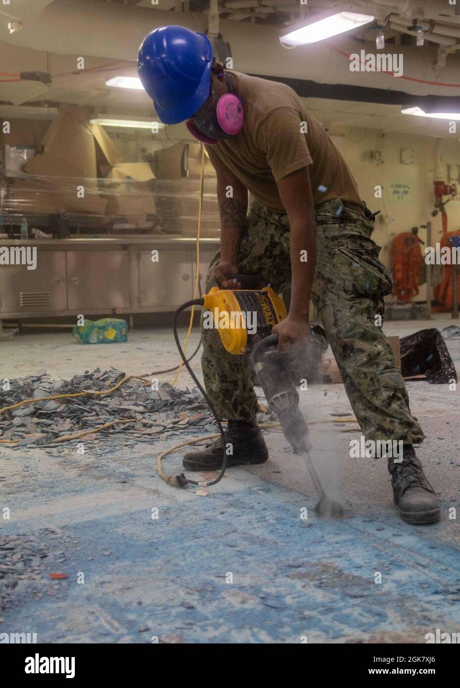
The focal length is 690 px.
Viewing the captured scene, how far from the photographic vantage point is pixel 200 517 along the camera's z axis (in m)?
1.97

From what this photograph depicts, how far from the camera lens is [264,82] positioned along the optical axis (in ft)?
6.84

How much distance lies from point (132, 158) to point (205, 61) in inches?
274

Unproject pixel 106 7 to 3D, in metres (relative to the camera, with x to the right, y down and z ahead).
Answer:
(-0.93, -2.55, 5.25)

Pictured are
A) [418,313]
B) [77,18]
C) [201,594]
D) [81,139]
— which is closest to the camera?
[201,594]

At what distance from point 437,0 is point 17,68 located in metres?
3.66

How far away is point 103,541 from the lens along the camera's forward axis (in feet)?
5.87

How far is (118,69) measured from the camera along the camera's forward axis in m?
6.43

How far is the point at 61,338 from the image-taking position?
719 cm

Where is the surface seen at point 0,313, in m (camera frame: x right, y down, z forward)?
(-2.38, -0.32, 7.19)

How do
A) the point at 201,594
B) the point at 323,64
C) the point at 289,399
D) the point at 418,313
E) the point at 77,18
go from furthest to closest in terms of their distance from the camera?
1. the point at 418,313
2. the point at 323,64
3. the point at 77,18
4. the point at 289,399
5. the point at 201,594

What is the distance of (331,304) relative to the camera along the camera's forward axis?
2096 mm

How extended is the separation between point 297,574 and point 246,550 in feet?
0.60

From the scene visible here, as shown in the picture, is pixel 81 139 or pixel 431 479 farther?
pixel 81 139

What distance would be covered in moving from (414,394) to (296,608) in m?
2.69

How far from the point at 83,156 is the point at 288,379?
615 cm

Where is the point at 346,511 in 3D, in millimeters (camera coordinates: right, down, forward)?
(336, 486, 2006)

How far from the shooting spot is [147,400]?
3521mm

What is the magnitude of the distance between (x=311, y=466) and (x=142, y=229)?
643 centimetres

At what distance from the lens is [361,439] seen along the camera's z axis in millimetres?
2791

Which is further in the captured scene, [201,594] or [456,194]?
[456,194]

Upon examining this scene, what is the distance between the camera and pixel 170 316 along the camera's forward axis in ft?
30.4

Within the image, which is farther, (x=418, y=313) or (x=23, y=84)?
(x=418, y=313)
